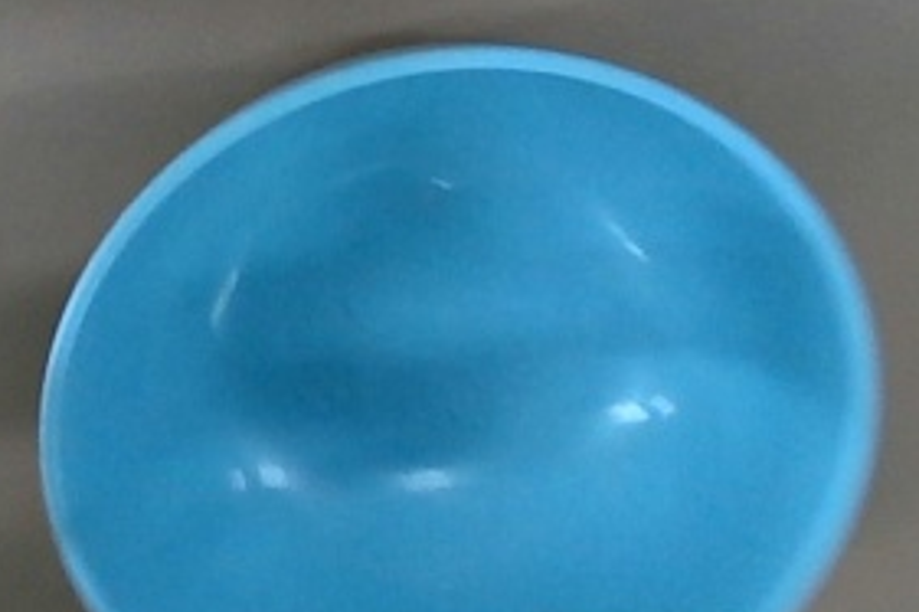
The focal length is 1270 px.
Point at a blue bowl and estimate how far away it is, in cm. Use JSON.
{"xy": [462, 371], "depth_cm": 24.4}
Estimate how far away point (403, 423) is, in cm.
24.8
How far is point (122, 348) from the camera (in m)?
0.21
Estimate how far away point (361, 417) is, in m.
0.25
